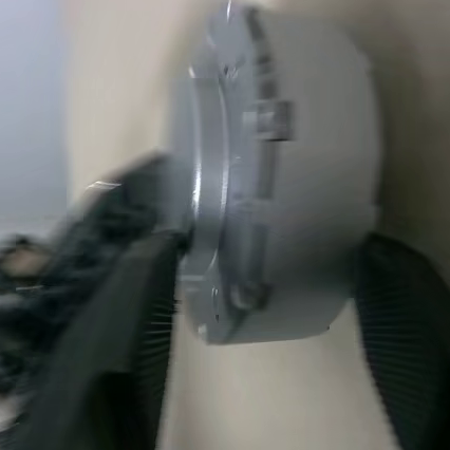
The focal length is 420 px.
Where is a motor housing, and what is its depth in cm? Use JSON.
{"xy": [314, 154], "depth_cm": 7.8}
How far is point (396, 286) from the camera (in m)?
0.074
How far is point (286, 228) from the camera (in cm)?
7.9
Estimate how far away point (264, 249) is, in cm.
8.0
